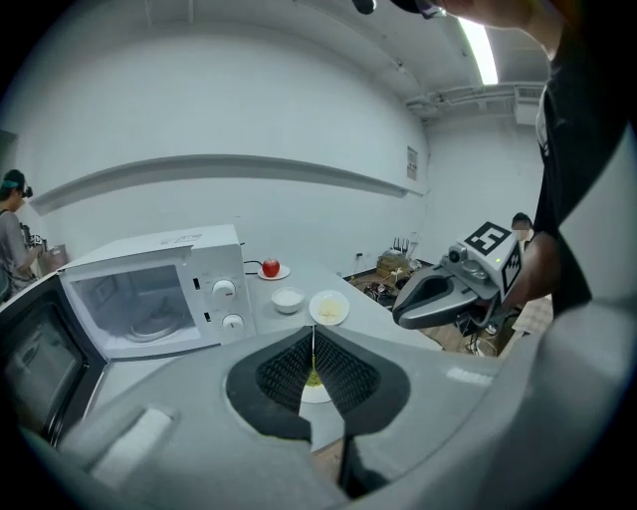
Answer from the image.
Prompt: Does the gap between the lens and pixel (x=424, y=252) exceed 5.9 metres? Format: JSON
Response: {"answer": false}

